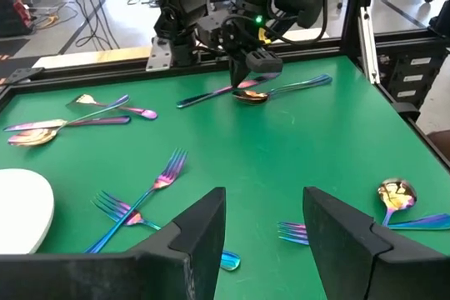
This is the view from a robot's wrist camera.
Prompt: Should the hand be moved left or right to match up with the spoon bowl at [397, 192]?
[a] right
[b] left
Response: a

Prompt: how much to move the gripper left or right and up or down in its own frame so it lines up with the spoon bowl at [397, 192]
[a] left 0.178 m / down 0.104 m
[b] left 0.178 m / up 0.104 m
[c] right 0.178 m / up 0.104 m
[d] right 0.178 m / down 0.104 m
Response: d

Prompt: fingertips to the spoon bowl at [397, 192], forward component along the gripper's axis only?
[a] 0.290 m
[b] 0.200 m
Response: b

